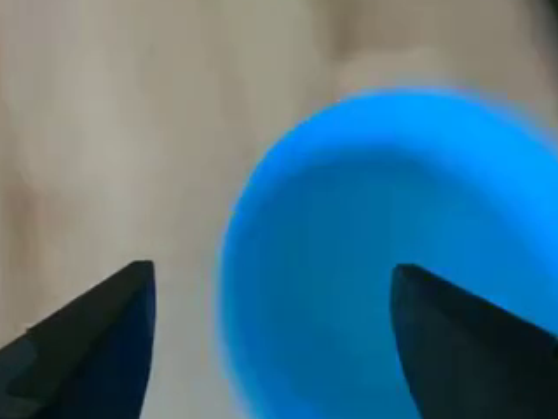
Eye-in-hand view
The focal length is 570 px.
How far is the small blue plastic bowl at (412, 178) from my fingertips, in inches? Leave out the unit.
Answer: 4.3
